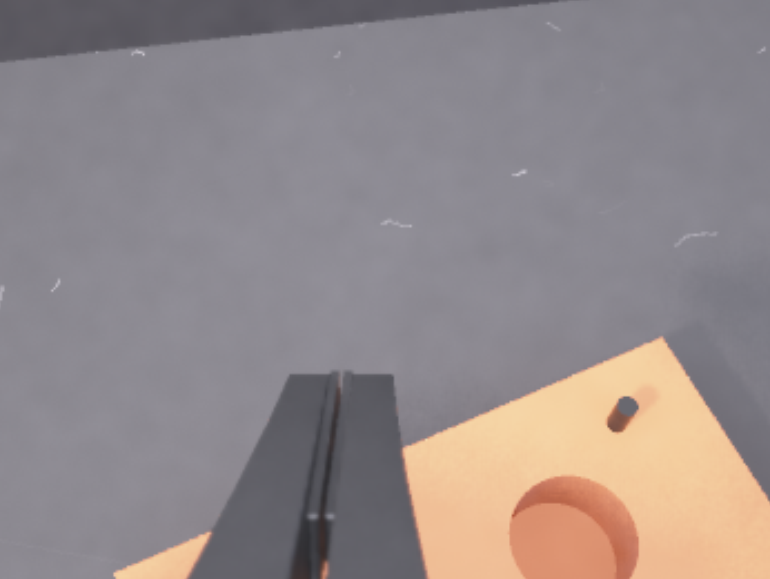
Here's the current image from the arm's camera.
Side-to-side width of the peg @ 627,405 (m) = 0.006
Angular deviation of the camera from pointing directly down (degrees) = 30
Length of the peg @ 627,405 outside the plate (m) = 0.013
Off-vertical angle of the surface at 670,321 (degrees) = 90
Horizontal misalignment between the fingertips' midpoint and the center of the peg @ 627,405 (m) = 0.091
